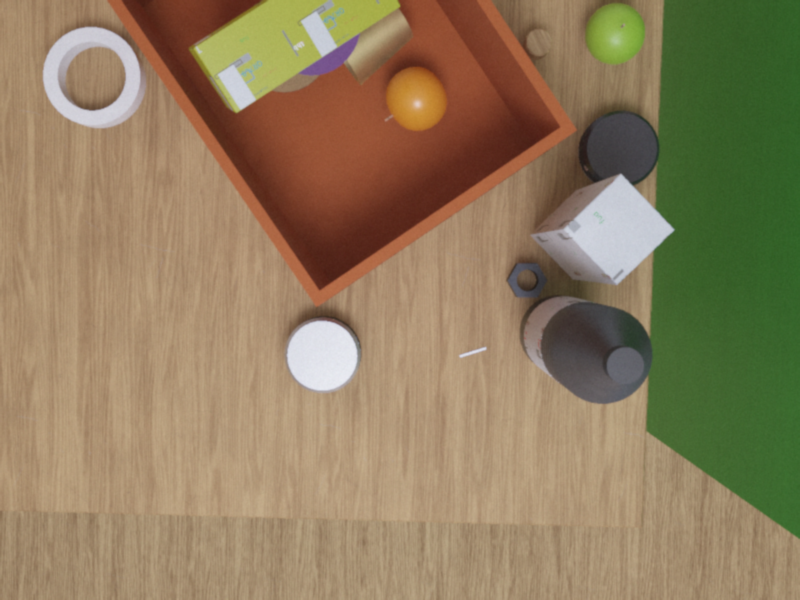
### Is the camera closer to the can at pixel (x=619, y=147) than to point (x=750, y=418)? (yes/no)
Yes.

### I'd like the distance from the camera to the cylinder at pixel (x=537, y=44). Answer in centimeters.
99.9 centimetres.

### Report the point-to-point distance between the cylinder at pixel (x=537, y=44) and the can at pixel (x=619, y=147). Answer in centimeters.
14.6 centimetres.

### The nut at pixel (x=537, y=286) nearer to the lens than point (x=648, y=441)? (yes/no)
Yes.

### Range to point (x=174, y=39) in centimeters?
101.8 centimetres.

